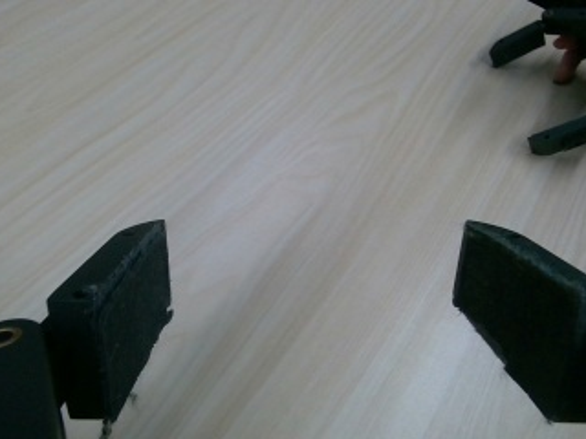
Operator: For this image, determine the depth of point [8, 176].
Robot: Estimated at 23.4cm.
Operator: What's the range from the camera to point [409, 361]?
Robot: Roughly 22.1cm.
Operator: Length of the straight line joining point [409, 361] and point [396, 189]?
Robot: About 11.3cm apart.
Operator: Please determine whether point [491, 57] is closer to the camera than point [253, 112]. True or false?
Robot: False
